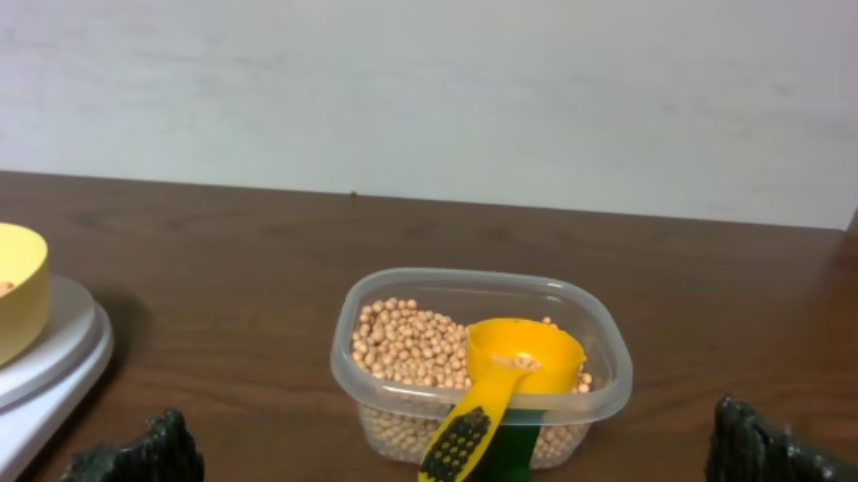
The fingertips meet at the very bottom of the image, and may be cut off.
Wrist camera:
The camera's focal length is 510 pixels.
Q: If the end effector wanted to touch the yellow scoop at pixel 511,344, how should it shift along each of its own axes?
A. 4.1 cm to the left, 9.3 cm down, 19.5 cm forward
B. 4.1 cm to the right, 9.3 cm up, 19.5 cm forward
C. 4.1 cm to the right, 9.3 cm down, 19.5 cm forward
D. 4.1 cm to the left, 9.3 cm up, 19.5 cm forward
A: C.
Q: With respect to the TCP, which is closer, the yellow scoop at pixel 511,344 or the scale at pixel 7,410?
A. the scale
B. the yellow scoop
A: B.
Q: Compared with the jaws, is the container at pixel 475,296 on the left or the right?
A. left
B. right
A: B.
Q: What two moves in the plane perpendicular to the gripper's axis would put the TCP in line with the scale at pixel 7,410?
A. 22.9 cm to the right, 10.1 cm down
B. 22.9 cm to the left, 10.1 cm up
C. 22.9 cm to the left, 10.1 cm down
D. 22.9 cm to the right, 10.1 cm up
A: C.
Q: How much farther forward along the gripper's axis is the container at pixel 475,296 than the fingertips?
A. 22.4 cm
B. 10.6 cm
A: A.
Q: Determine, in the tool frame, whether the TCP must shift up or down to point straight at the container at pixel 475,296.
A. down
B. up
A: A.
